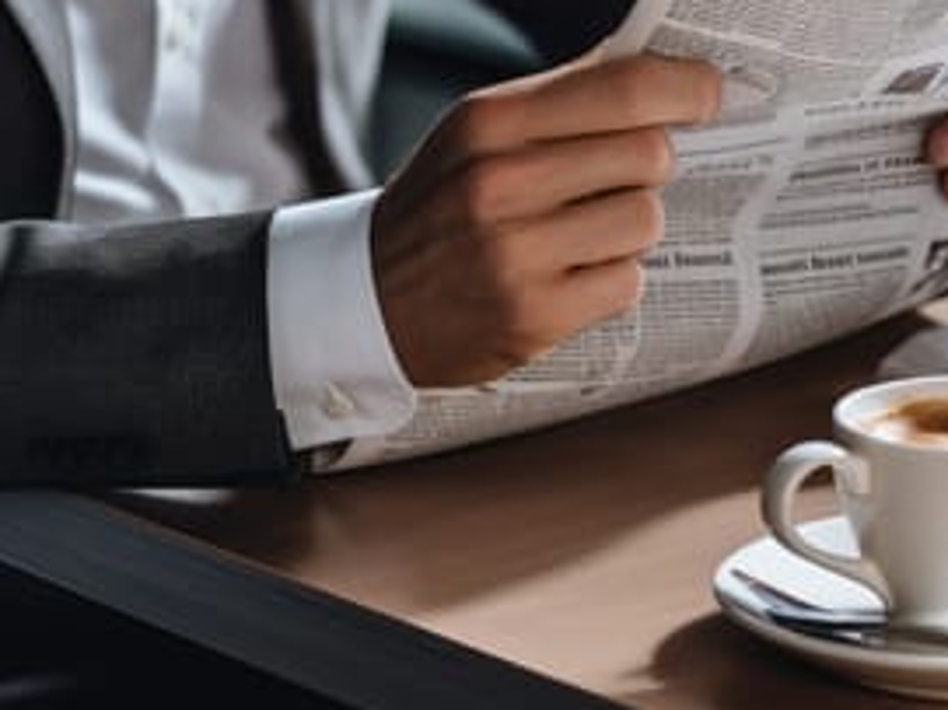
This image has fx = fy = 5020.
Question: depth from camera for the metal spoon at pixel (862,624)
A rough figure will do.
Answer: 157 centimeters

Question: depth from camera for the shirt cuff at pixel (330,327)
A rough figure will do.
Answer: 169 centimeters

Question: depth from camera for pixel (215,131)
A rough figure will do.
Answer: 209 centimeters

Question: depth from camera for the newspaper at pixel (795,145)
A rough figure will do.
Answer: 175 centimeters

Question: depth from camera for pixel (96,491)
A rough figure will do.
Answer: 170 centimeters

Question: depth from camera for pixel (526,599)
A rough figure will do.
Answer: 162 centimeters

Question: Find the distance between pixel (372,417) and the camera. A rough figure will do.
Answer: 170 centimeters

